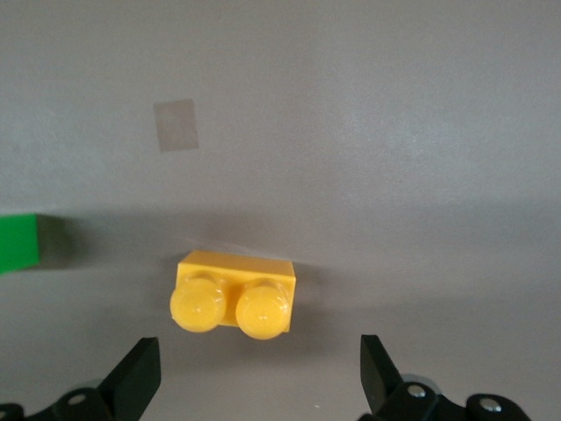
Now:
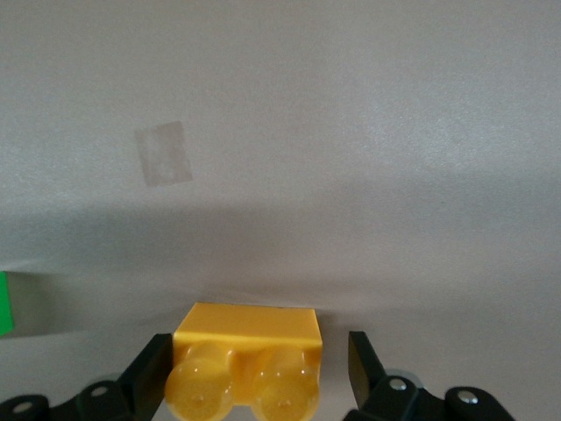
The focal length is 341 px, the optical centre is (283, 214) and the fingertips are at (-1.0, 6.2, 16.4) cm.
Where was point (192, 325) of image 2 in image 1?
[192, 260]
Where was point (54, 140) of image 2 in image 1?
[85, 107]
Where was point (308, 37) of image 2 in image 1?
[301, 39]
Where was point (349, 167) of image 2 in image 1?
[327, 146]
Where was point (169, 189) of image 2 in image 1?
[179, 154]
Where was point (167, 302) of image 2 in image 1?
[171, 248]
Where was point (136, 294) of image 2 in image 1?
[145, 240]
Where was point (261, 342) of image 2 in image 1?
[246, 275]
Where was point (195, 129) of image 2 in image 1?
[204, 106]
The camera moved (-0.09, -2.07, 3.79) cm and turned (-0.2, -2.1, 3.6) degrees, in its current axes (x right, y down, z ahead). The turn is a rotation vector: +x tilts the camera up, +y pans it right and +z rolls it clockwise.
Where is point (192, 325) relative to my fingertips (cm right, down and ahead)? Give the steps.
Match in image 1: (192, 260)
Lens distortion: small
Corrected for the turn = (192, 260) rotated by (0.2, 2.1, -3.6) degrees = (208, 264)
Disparity in y = 264 - 325 = -61 px
Pixels from centre = 264 - 214 = 50 px
Depth = (focal length * move down - pixels from centre * move ahead) / disparity = (341 * (-2.07) - 50 * 3.79) / (-61) = (-705.87 - 189.5) / (-61) = -895.37 / (-61) = 14.7 cm
Right of the camera = (x - centre x) * depth / focal length = (192 - 283) * 14.7 / 341 = -3.9 cm
Down from the camera = (y - centre y) * depth / focal length = (325 - 214) * 14.7 / 341 = 4.8 cm
From the fingertips = (right, down, depth) - fingertips = (-3.9, 4.8, 14.7) - (-1.0, 6.2, 16.4) = (-2.9, -1.4, -1.7) cm
Would closing now pinch that exact spot? maybe
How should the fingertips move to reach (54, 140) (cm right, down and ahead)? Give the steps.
Match in image 1: (85, 107)
Lens distortion: small
Corrected for the turn = (85, 107) rotated by (0.2, 2.1, -3.6) degrees = (95, 120)
Disparity in x = 95 - 54 = 41 px
Pixels from centre = 95 - 283 = -188 px
Depth = (focal length * move right - pixels from centre * move ahead) / disparity = (341 * (-0.09) - (-188) * 3.79) / 41 = (-30.69 - (-712.52)) / 41 = 681.83 / 41 = 16.6 cm
Right of the camera ~ -11.3 cm
Down from the camera ~ -3.6 cm
From the fingertips = (right, down, depth) - fingertips = (-11.3, -3.6, 16.6) - (-1.0, 6.2, 16.4) = (-10.3, -9.8, 0.2) cm
Would closing now pinch that exact spot? no
